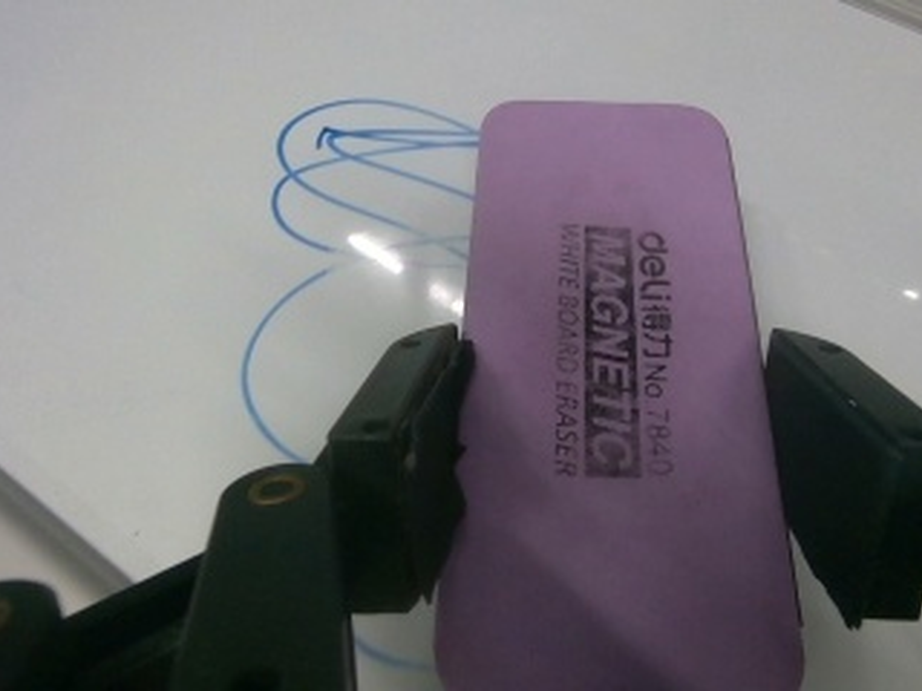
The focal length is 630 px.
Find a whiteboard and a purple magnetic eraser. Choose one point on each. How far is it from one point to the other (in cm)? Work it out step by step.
Whiteboard: at (171, 315), depth ≈ 13.7 cm
Purple magnetic eraser: at (620, 588), depth ≈ 7.8 cm
Offset across the image ≈ 9.9 cm
Depth offset = 13.7 - 7.8 = 5.9 cm
Total distance = sqrt(offset across the image^2 + depth offset^2) = sqrt(9.9^2 + 5.9^2) = 11.5 cm
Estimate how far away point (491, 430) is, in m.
0.09
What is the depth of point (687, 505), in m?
0.08
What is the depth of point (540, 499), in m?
0.08
